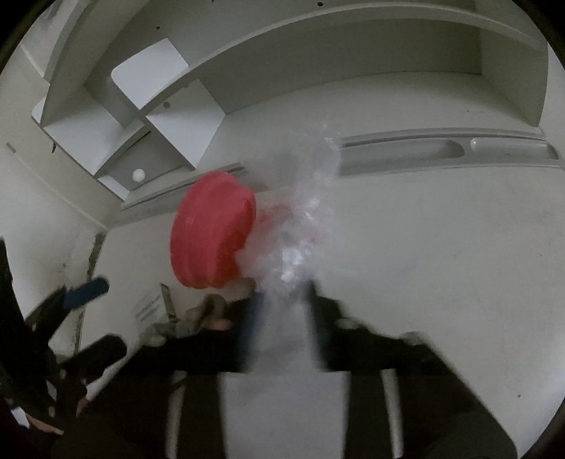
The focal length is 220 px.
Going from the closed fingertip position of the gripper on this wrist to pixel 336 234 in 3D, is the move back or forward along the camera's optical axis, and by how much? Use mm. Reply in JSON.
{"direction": "forward", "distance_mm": 24}

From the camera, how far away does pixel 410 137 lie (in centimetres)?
16.9

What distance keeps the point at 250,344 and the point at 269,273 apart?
0.036m

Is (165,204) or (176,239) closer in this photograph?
(176,239)

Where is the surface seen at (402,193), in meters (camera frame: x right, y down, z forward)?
(0.090, -0.029, 0.146)

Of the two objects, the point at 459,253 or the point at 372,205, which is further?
the point at 372,205

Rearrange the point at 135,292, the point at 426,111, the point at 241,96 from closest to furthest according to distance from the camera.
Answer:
1. the point at 426,111
2. the point at 135,292
3. the point at 241,96

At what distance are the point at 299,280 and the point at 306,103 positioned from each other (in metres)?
0.263

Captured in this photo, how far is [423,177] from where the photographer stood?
144 mm

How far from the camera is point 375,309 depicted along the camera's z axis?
0.384 feet

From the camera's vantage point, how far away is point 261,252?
0.107 meters

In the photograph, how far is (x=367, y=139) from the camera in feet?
0.611

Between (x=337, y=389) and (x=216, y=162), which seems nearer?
(x=337, y=389)

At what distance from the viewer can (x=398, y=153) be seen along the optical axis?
0.545 ft

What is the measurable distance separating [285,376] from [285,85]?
38.2 cm

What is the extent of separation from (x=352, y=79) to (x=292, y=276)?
0.321m

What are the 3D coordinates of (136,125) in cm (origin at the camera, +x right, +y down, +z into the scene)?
(-26.3, -19.0, 28.4)

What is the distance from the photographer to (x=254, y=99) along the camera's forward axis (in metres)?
0.328

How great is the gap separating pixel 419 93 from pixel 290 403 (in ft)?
1.134

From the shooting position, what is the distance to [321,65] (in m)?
0.260

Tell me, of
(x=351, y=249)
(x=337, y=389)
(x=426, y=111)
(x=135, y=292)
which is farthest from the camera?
(x=135, y=292)

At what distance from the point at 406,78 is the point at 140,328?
0.478 m

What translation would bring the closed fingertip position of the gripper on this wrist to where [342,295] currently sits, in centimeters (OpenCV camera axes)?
(3.6, 0.4, 0.1)

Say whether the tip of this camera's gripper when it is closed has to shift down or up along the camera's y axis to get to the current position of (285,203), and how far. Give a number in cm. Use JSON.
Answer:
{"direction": "up", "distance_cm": 5.2}

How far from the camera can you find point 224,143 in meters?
0.296

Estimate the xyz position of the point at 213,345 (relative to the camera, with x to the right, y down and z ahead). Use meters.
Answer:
(-0.025, 0.041, 0.067)

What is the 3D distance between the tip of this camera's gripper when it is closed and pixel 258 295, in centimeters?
3.9
